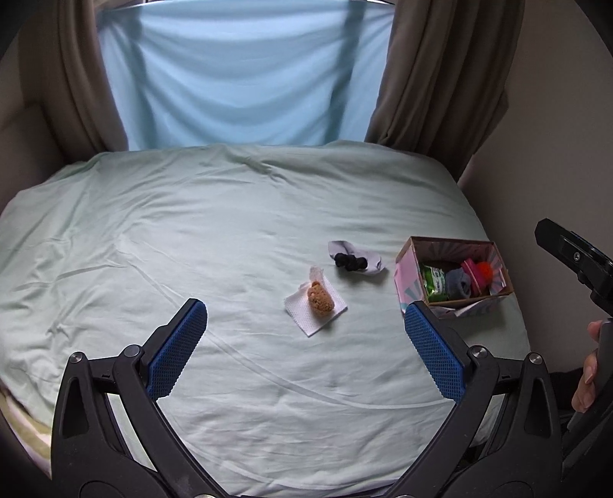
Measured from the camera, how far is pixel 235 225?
1.956 feet

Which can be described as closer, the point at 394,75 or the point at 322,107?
the point at 394,75

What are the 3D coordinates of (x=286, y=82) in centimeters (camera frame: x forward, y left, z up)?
(83.7, 8.4, 64.3)

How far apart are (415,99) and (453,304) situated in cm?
71.7

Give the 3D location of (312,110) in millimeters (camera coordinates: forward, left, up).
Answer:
(956, -29, 567)

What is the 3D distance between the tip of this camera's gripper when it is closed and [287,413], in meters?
0.37

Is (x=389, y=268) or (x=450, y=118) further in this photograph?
(x=450, y=118)

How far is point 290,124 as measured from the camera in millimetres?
1004

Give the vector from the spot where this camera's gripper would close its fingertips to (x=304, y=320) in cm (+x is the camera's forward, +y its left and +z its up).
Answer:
(33.8, 0.3, -14.1)

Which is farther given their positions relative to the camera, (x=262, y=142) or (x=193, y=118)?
(x=262, y=142)

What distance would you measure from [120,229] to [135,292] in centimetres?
23.0

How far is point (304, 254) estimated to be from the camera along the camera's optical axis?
57.1 centimetres

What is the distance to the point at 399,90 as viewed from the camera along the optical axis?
680 millimetres

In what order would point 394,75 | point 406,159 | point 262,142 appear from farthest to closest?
1. point 262,142
2. point 406,159
3. point 394,75

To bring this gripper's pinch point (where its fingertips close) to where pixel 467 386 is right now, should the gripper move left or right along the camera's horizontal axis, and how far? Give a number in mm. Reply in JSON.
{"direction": "right", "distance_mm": 52}

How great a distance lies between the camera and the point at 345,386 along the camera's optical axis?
390mm

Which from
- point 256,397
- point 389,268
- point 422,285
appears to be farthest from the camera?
point 389,268

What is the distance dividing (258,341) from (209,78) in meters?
0.98

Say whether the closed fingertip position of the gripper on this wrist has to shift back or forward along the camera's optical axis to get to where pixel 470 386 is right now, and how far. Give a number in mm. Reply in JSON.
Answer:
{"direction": "back", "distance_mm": 82}

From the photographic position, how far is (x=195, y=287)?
0.48 metres

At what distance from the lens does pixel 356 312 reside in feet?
1.62

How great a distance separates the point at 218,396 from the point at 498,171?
1209 millimetres

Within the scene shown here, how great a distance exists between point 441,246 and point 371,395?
391mm

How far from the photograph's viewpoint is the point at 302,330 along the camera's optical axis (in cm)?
45.6

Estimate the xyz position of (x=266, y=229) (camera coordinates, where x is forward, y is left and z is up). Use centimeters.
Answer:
(60.2, 10.3, 1.7)

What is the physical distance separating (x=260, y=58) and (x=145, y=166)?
619 millimetres

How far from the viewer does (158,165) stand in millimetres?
708
